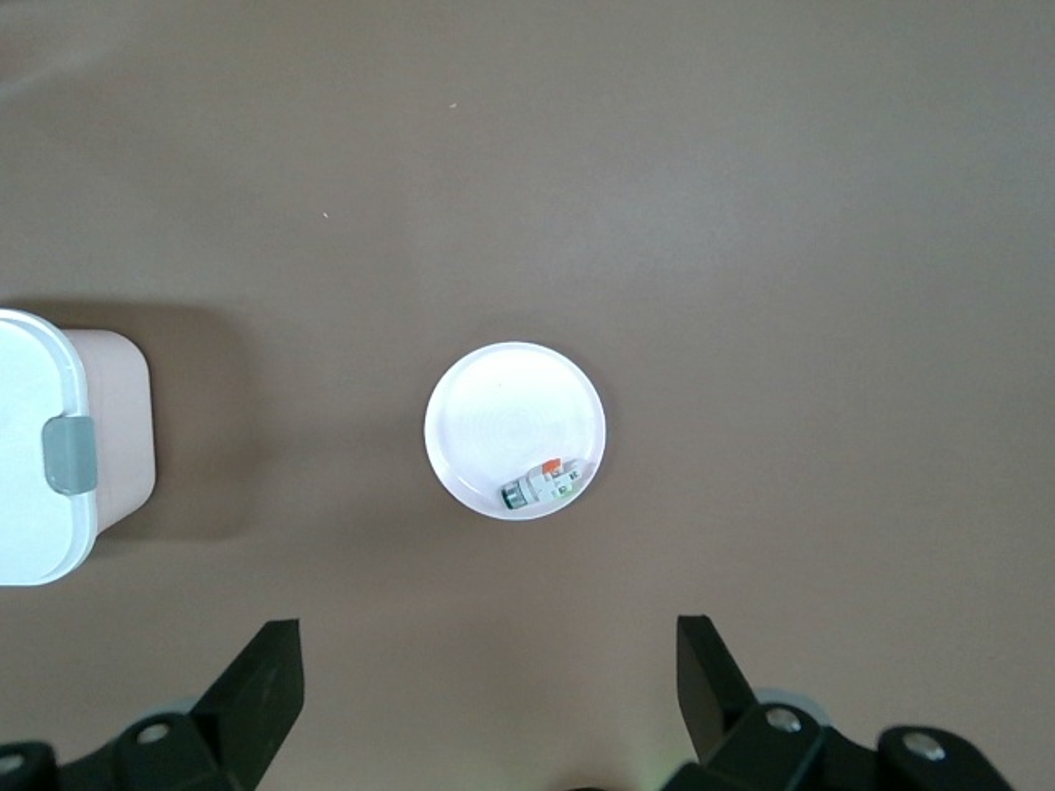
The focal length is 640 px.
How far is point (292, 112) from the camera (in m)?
0.631
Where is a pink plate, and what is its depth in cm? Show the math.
Location: (497, 429)
Opposite edges: (424, 430), (605, 430)
Size in pixels = 605 − 424 = 181 px
Physical size ≈ 18.6 cm
Distance from the camera = focal length × physical size ÷ size in pixels = 640 × 18.6 ÷ 181 = 65.8 cm
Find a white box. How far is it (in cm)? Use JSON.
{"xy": [42, 528], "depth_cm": 53.3}
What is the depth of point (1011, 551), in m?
0.668
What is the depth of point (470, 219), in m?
0.640
